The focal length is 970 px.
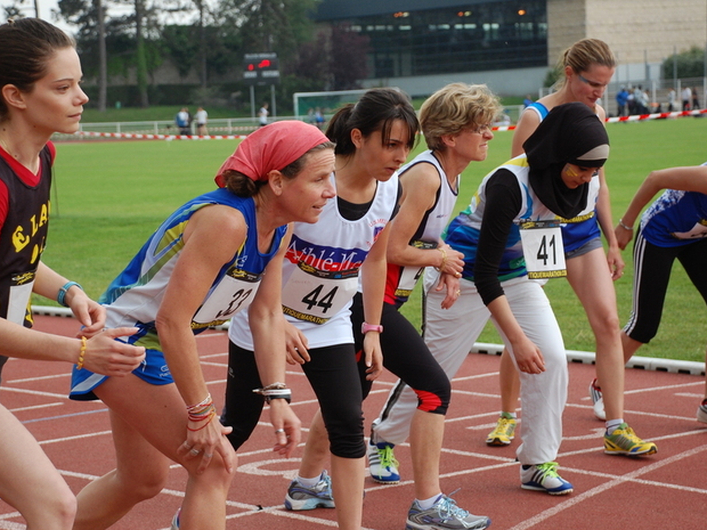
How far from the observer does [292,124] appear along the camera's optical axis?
3.42 meters

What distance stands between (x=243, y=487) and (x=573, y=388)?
315 cm

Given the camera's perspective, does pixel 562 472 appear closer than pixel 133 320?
No

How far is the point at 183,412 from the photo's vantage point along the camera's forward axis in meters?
3.32

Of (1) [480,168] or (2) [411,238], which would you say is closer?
(2) [411,238]

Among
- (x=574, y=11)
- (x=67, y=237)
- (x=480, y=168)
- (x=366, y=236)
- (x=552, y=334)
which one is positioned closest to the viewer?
(x=366, y=236)

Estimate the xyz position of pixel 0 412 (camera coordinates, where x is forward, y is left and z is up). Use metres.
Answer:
(3.02, 1.10, -0.46)

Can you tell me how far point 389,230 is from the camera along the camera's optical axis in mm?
4539

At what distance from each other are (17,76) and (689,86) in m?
59.7

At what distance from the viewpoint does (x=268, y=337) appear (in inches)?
144

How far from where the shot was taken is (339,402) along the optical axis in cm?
401

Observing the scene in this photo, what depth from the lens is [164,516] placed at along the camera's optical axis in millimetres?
4704

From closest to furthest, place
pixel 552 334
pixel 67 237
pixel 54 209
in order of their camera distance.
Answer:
pixel 552 334, pixel 67 237, pixel 54 209

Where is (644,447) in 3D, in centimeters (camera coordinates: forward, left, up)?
(550, -165, -103)

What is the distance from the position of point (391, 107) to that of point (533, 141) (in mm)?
1076

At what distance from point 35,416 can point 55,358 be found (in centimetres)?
402

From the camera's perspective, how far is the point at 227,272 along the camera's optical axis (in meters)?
3.33

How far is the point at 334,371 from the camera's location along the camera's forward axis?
409cm

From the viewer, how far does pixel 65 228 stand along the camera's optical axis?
59.3 ft

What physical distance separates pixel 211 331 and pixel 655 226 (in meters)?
4.93

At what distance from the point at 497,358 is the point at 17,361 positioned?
419 cm

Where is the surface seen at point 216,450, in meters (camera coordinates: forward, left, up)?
(3.22, 0.46, -0.62)
